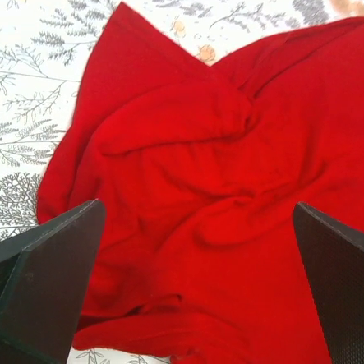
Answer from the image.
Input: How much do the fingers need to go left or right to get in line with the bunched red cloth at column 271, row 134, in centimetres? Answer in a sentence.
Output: Measured sideways from the fingers, the position of the bunched red cloth at column 271, row 134 is 7.5 centimetres right.
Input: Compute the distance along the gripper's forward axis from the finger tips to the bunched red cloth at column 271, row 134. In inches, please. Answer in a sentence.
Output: To be level with the bunched red cloth at column 271, row 134, the gripper must still advance 6.2 inches.
